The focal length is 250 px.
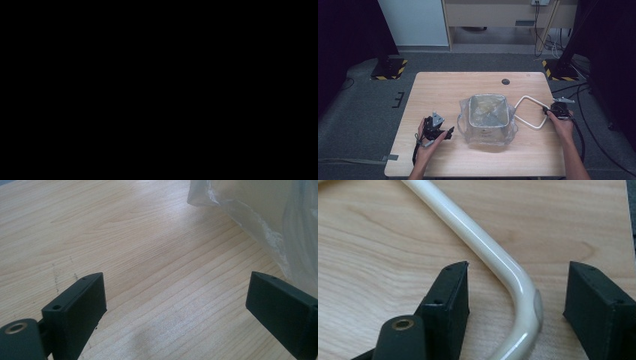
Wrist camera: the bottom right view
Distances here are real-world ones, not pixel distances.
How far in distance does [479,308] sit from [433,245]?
0.04 meters

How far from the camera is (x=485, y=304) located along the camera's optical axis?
0.375 ft

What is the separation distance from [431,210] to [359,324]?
0.07 meters

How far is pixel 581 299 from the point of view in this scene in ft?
0.26

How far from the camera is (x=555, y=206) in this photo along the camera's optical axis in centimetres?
14.1

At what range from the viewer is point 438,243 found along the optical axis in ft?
0.44

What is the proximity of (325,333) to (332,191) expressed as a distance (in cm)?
9.0

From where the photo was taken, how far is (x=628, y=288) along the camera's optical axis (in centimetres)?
11.3

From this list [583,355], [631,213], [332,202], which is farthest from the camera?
[631,213]

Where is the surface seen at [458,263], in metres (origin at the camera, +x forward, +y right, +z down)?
(0.094, -0.007, -0.002)

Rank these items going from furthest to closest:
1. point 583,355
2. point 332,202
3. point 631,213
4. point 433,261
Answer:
point 631,213, point 332,202, point 433,261, point 583,355

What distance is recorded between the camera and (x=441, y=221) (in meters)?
0.14

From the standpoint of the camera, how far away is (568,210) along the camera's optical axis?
13.9cm

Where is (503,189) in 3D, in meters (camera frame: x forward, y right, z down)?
(0.151, 0.016, -0.050)

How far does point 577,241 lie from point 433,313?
92 mm

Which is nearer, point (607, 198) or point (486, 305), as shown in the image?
point (486, 305)

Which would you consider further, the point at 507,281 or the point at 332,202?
the point at 332,202

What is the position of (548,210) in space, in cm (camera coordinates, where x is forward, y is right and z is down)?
(14.0, 4.2, -3.5)

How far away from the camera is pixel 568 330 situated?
10.6cm

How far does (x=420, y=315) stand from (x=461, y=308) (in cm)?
1.6

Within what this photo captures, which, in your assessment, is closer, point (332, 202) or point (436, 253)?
point (436, 253)

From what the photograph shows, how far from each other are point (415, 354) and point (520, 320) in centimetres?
5.7

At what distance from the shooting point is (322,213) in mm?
148
